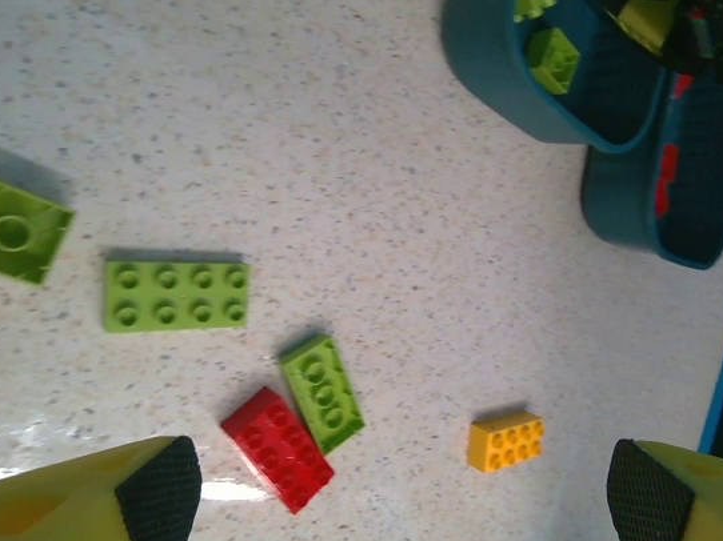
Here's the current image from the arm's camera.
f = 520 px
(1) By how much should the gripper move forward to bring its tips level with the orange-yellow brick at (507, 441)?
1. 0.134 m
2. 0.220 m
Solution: 2.
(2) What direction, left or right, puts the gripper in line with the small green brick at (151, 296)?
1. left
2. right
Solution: 1.
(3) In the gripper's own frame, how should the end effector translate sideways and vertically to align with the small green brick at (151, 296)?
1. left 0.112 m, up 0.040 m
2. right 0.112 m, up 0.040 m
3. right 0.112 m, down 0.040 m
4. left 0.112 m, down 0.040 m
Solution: 4.
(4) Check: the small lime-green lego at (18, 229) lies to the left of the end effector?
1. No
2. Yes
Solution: 2.
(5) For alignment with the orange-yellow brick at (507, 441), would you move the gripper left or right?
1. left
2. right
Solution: 2.
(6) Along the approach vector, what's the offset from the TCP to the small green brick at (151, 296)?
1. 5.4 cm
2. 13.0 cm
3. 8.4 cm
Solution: 2.
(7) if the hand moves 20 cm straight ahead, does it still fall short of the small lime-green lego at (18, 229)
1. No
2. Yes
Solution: 1.
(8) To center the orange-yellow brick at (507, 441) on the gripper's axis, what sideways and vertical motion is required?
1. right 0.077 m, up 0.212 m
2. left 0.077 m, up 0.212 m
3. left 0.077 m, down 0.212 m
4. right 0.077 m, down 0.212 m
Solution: 4.
